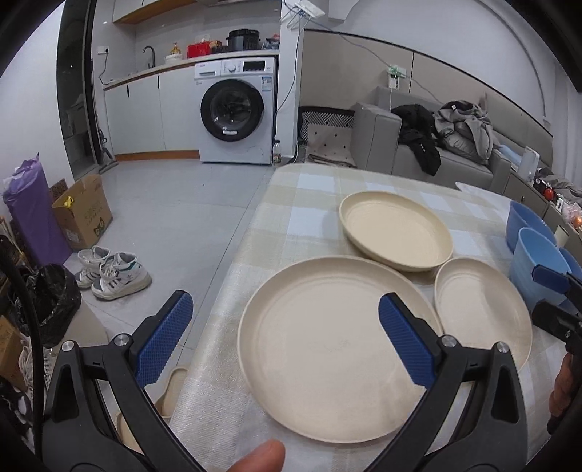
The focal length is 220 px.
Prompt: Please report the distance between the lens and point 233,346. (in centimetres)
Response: about 21.6 cm

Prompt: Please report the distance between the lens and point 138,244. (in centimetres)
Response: about 114.1 cm

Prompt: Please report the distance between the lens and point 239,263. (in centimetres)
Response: about 31.9 cm

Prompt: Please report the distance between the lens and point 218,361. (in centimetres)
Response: about 20.0 cm

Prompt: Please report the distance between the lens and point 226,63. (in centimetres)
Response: about 145.6 cm

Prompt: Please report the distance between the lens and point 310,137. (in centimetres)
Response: about 247.1 cm

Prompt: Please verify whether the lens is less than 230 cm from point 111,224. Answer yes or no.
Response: yes

